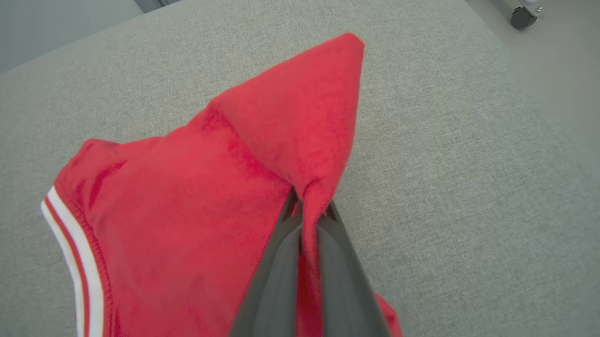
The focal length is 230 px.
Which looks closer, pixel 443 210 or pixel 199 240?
pixel 199 240

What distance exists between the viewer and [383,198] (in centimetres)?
17.5

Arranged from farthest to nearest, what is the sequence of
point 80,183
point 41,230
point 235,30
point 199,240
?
1. point 235,30
2. point 41,230
3. point 80,183
4. point 199,240

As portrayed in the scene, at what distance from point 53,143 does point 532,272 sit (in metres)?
0.423

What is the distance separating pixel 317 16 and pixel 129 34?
0.738 ft

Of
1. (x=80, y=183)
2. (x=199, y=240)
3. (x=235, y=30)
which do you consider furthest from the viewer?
(x=235, y=30)

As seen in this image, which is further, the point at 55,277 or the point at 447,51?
the point at 447,51

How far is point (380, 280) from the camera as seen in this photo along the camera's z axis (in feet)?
0.524

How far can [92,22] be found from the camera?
57.2cm

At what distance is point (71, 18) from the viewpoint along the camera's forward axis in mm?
546

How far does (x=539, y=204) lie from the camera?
166mm

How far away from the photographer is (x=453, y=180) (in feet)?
0.574

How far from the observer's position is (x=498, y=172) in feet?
0.573

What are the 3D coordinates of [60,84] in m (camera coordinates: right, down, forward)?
(-0.273, -0.095, 0.250)

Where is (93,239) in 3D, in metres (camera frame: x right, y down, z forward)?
(-0.148, 0.052, 0.160)

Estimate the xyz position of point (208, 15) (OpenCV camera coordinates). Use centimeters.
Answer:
(-10.7, -17.8, 26.6)

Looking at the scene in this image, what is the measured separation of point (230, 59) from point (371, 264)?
0.225m

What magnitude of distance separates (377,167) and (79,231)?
8.93 inches

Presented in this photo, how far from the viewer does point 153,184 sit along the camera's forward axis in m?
0.150

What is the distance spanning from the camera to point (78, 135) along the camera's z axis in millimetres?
215

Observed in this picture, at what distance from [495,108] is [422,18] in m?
0.120

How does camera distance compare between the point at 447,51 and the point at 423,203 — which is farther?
the point at 447,51

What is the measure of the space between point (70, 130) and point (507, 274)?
39.3 centimetres
